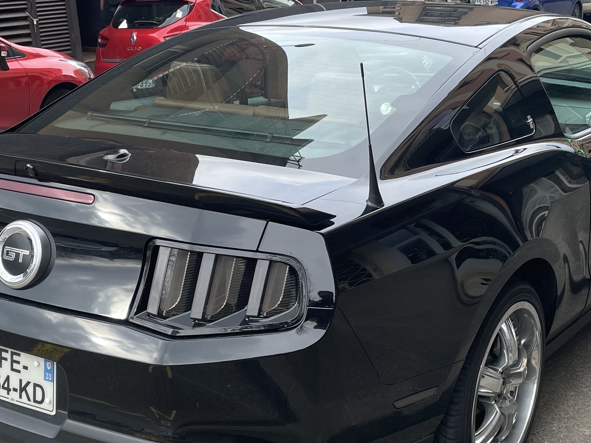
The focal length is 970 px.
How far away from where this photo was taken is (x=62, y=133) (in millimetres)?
3316

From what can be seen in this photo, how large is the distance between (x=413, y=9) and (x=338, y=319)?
1997 millimetres

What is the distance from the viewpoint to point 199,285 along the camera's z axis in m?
2.38

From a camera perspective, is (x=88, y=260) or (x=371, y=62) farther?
(x=371, y=62)

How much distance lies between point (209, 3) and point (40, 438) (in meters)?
9.79

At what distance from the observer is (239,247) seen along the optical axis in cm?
235

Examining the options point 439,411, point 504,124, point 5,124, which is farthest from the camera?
point 5,124

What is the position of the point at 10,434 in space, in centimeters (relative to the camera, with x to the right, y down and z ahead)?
(-78, 58, 262)

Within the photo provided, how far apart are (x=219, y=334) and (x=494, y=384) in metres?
1.16

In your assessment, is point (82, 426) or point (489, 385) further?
point (489, 385)

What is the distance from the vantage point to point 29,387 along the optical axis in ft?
8.53

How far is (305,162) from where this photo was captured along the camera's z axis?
281cm

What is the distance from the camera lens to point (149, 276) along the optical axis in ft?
7.96

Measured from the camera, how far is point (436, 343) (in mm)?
2732

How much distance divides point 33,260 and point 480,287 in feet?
4.21

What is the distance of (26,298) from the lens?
2.58 metres

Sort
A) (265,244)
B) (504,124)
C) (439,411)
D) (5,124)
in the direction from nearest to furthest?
(265,244)
(439,411)
(504,124)
(5,124)

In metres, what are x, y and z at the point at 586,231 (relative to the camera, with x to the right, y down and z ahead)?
(1.10, 0.04, 3.65)

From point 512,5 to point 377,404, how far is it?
1921cm

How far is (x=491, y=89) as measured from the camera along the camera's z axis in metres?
3.32

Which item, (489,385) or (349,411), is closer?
(349,411)

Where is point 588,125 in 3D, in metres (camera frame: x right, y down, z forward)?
(1.18, -0.38, 3.93)

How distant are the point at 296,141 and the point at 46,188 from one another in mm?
781
